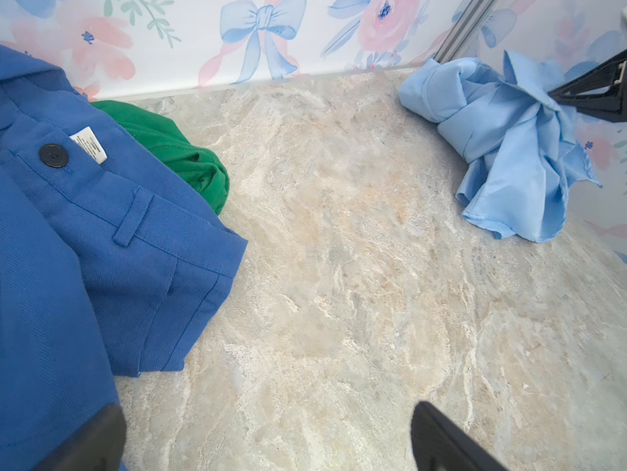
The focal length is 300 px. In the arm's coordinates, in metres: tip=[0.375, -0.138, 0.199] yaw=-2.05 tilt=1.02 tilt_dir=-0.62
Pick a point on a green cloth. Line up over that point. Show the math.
Green cloth: pixel (156, 132)
Where the gripper would land: (219, 429)
Gap right in the picture: about -0.088 m
Gap up in the picture: about 0.249 m
Picture right, in the arm's axes = (cos(yaw), sin(yaw)) = (cos(-2.05), sin(-2.05)) = (-0.461, -0.887)
Picture up, in the arm's axes = (-sin(yaw), cos(yaw)) = (0.887, -0.461)
Move = gap right * picture right + gap up * picture up = -0.088 * (-0.461, -0.887) + 0.249 * (0.887, -0.461) = (0.261, -0.037) m
Target = tip + move = (0.375, -0.138) + (0.261, -0.037) = (0.636, -0.175) m
Length of the move = sqrt(0.261^2 + (-0.037)^2) = 0.264 m
Lined up already (within 0.02 m)? 0.264 >= 0.02, so no
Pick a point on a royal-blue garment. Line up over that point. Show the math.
Royal-blue garment: pixel (36, 277)
Where the gripper would land: (219, 429)
Gap right in the picture: about -0.134 m
Gap up in the picture: about 0.082 m
Picture right, in the arm's axes = (cos(yaw), sin(yaw)) = (cos(-2.05), sin(-2.05)) = (-0.461, -0.887)
Picture up, in the arm's axes = (-sin(yaw), cos(yaw)) = (0.887, -0.461)
Move = gap right * picture right + gap up * picture up = -0.134 * (-0.461, -0.887) + 0.082 * (0.887, -0.461) = (0.135, 0.081) m
Target = tip + move = (0.375, -0.138) + (0.135, 0.081) = (0.510, -0.057) m
Length of the move = sqrt(0.135^2 + 0.081^2) = 0.157 m
Lined up already (within 0.02 m)? 0.157 >= 0.02, so no
